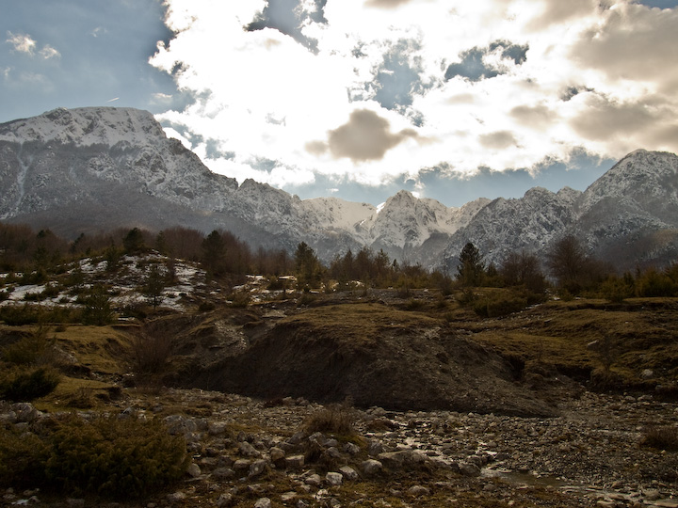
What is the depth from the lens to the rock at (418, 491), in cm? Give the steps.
Edge pixels: (408, 493), (428, 488)
Real size across the line of sight ≈ 33.9 cm
Apparent size = √((428 - 408)² + (493 - 488)²) = 21 px
Focal length ≈ 410 px
Depth = focal length × real size / apparent size = 410 × 33.9 / 21 = 661.9 cm
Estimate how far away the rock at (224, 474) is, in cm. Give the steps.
Edge pixels: (211, 473), (234, 473)
Real size across the line of sight ≈ 37.8 cm
Apparent size = 234 - 211 = 23 px
Depth = focal length × real size / apparent size = 410 × 37.8 / 23 = 673.8 cm
